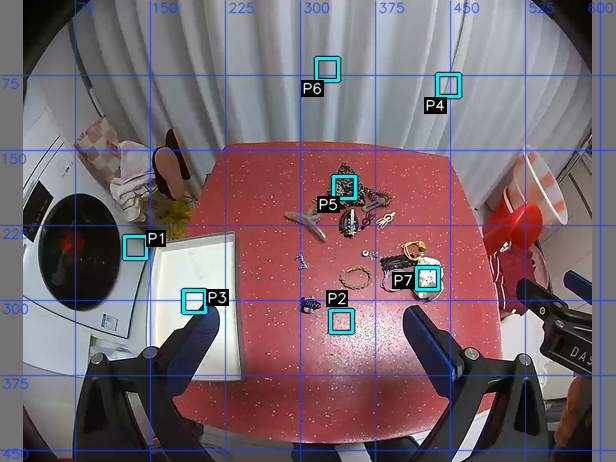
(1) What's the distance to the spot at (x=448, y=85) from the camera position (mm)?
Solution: 493 mm
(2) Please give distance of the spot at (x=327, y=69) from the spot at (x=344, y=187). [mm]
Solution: 431 mm
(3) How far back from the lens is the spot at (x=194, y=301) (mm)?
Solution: 386 mm
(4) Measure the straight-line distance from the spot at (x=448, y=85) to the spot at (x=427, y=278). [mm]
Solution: 673 mm
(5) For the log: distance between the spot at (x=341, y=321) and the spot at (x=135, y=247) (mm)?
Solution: 1130 mm
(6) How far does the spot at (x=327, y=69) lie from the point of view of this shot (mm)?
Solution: 538 mm
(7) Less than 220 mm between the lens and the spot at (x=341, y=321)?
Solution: No
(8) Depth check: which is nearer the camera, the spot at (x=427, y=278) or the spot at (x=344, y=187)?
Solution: The spot at (x=427, y=278)
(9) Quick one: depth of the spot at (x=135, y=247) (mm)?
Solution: 905 mm
